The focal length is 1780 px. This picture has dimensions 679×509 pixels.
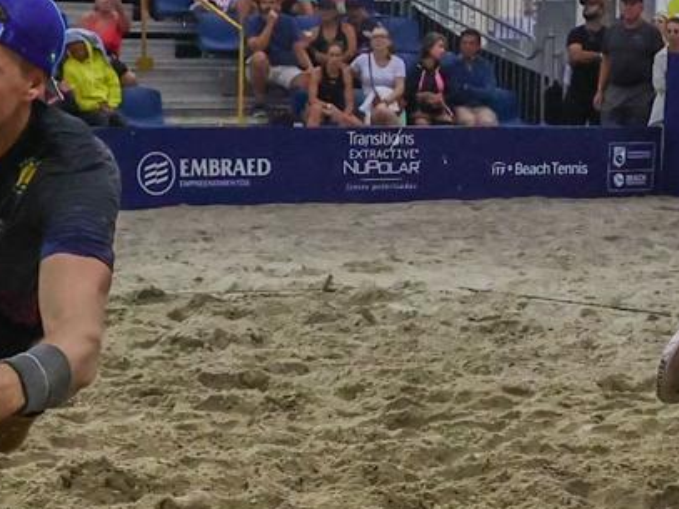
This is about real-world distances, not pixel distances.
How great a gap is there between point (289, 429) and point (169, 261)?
4149 mm

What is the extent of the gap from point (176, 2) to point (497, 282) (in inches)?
300

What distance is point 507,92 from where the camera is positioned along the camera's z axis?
16.2 m

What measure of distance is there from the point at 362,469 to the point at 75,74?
7.84 metres

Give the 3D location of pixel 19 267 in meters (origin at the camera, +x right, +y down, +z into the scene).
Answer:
(-0.73, 0.03, 4.06)

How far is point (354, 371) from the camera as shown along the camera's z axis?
23.1ft

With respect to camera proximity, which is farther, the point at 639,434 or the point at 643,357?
the point at 643,357

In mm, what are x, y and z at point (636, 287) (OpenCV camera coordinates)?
(1576, 177, 9428)

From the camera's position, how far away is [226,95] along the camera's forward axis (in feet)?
52.1

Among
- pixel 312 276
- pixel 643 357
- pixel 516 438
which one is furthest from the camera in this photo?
pixel 312 276

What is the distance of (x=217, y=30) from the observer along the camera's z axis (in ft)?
52.7

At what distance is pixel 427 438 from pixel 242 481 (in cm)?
83

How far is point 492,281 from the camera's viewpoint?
9.63 metres

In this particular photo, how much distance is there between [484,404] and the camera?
6507mm

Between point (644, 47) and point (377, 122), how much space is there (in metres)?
2.36

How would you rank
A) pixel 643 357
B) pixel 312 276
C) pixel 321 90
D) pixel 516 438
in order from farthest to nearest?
pixel 321 90
pixel 312 276
pixel 643 357
pixel 516 438

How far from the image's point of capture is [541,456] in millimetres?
5735

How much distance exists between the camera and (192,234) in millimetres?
11318

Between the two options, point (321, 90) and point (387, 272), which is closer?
point (387, 272)

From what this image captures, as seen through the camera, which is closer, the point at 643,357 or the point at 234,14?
the point at 643,357

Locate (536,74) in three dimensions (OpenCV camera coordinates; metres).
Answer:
(2.00, -1.83, 17.99)

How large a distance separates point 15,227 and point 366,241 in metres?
7.20

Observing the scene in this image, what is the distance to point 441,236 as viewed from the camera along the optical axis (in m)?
11.5
